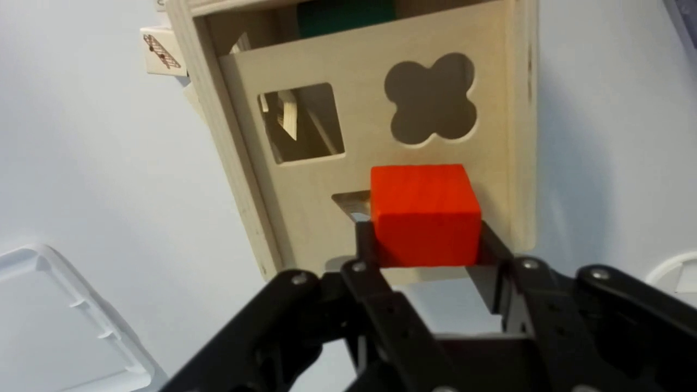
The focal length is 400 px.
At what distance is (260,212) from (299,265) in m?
0.04

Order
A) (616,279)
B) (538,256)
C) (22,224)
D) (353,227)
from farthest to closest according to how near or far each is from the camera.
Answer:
1. (22,224)
2. (538,256)
3. (353,227)
4. (616,279)

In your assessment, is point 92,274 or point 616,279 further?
point 92,274

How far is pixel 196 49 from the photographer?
163 mm

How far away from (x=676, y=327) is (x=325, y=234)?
0.15m

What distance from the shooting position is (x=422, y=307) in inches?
15.57

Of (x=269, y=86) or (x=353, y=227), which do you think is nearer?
(x=269, y=86)

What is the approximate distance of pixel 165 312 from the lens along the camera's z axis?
1.417ft

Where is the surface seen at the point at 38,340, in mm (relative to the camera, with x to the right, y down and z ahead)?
(-362, 165, 464)

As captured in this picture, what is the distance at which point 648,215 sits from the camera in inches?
12.97

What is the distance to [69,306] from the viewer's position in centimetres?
43.4

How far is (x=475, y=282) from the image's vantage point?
0.15 m

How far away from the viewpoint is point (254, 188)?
19.5cm

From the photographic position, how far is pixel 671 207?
1.065 feet

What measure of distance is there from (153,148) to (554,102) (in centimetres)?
32.5

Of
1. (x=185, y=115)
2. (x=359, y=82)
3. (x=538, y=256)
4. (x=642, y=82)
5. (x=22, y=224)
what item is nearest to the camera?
(x=359, y=82)

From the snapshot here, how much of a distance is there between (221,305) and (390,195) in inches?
12.57

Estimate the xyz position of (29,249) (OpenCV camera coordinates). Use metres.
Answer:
(-0.324, 0.051, 0.403)

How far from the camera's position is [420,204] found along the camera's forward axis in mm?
157

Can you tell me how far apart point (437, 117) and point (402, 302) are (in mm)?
111

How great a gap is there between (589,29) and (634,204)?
149 mm

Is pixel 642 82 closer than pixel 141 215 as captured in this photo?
Yes

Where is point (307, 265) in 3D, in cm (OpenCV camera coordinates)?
(-2.4, 3.7, 22.0)
